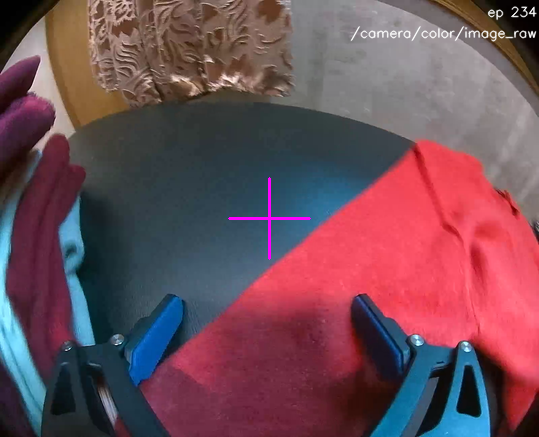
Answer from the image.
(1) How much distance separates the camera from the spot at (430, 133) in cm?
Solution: The spot at (430, 133) has a depth from the camera of 31.6 centimetres.
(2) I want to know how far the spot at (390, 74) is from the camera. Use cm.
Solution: The range from the camera to the spot at (390, 74) is 26.1 centimetres.
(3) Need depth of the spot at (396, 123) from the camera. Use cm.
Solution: In camera coordinates, the spot at (396, 123) has a depth of 34.5 centimetres.
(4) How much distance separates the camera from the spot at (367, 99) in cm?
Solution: The camera sees the spot at (367, 99) at a depth of 33.1 centimetres.
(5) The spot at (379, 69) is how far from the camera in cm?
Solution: Measured from the camera, the spot at (379, 69) is 26.4 centimetres away.
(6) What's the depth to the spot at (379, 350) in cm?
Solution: The photo places the spot at (379, 350) at a depth of 7.8 centimetres.
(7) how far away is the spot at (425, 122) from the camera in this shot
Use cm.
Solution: The photo places the spot at (425, 122) at a depth of 30.3 centimetres.
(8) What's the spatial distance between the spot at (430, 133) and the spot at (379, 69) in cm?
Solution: Going straight from the spot at (430, 133) to the spot at (379, 69) covers 18.2 centimetres.
